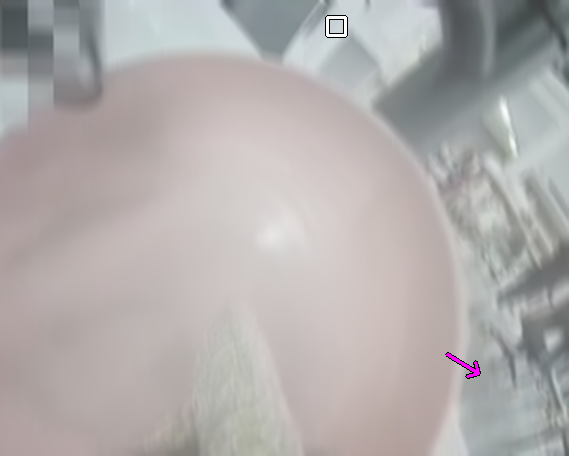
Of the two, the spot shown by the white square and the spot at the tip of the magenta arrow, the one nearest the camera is the spot shown by the white square.
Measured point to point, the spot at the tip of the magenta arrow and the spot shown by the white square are two hundred twenty-seven centimetres apart.
